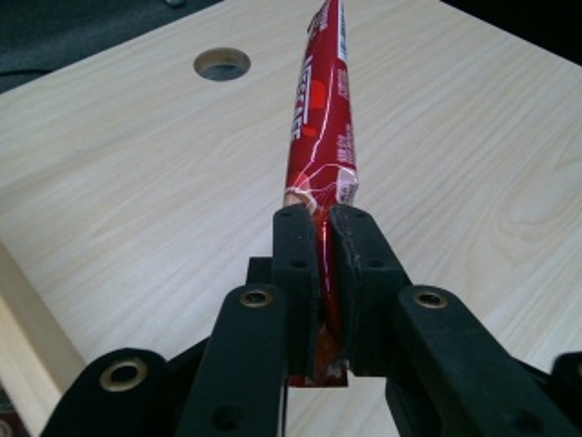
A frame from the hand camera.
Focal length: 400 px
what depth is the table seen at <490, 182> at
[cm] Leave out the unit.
28.2

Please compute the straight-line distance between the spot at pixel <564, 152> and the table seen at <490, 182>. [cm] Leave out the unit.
7.6

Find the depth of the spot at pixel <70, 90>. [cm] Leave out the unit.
31.8

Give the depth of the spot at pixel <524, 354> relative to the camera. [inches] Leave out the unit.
8.4

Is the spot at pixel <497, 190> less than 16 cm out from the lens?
nope

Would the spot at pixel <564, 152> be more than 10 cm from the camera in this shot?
yep

